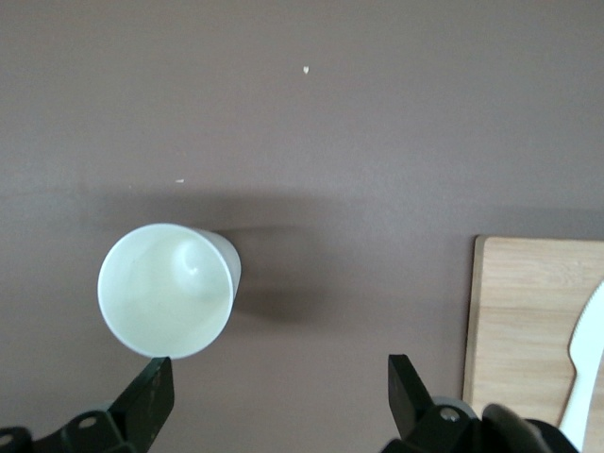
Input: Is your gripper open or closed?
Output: Your gripper is open, with its two fingers apart.
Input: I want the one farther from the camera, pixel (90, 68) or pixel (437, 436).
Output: pixel (90, 68)
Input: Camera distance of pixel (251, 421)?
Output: 11.3 in
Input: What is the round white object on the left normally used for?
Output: Holding drinks
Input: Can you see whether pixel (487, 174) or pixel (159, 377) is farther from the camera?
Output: pixel (487, 174)
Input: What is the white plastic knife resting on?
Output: The wooden board
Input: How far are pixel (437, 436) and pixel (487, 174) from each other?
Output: 9.0 in
